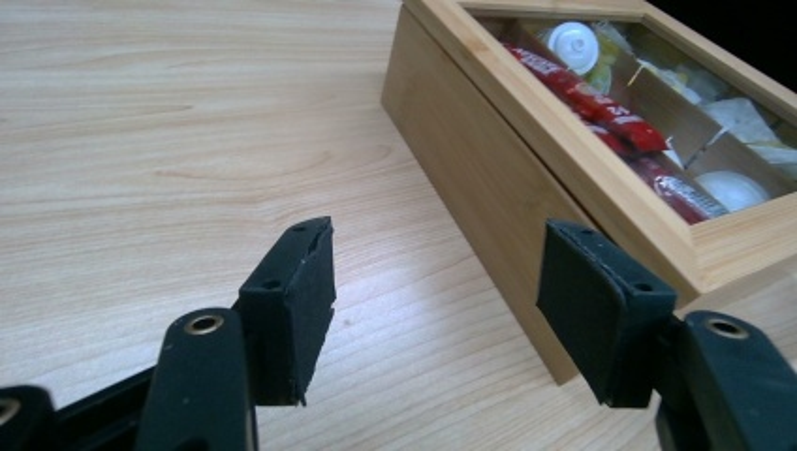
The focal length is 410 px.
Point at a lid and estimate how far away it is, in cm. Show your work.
Location: (572, 42)
Opposite edges: (558, 27), (594, 63)
Size in pixels = sqrt((594 - 558)^2 + (63 - 27)^2) = 51 px
True size ≈ 3.5 cm
Distance from the camera = focal length * true size / size in pixels = 410 * 3.5 / 51 = 28.1 cm
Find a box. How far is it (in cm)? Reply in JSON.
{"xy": [521, 168], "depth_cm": 19.1}
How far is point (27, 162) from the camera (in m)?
0.21
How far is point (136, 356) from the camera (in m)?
0.16
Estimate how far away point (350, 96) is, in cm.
30.9
